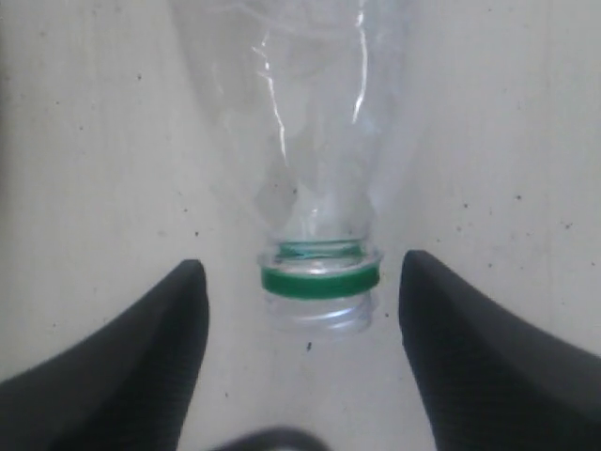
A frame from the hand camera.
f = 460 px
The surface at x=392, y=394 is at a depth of 6.0 inches.
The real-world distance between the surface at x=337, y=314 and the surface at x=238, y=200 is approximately 2.1 inches.
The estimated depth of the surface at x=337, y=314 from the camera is 6.1 inches.
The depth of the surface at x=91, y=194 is 7.4 inches.
